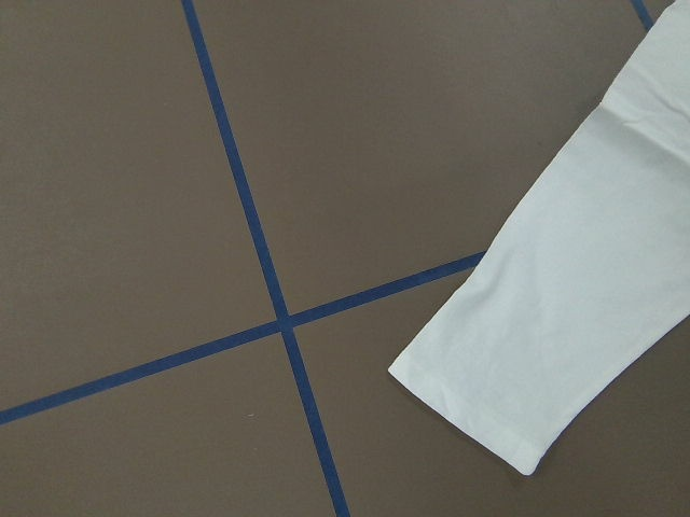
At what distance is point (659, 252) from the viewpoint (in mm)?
418

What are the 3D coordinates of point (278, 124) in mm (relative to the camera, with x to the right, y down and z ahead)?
(-59, -121, 444)

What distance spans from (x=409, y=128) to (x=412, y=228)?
0.091m

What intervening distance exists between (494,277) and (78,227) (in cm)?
35.2

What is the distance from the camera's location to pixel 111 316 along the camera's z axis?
1.345ft

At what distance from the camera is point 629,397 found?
0.395 metres

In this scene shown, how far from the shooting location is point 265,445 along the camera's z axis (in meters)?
0.389

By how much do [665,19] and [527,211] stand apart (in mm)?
235

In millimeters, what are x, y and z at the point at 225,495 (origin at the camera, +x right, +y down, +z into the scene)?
(-91, 179, 382)

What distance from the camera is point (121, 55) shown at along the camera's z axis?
45.9 cm

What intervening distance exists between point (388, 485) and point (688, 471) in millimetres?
231

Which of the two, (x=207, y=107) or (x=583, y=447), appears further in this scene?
(x=207, y=107)

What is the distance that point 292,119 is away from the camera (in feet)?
1.459

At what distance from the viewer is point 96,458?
0.388 metres

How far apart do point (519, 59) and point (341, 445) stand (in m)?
0.370

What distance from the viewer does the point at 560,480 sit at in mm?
383

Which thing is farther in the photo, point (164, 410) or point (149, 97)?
point (149, 97)

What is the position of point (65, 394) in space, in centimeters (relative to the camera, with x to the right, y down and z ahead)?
(-22.3, 10.6, 39.7)

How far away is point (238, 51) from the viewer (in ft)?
1.505

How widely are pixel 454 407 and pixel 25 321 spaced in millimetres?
354

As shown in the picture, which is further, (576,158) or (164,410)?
(576,158)
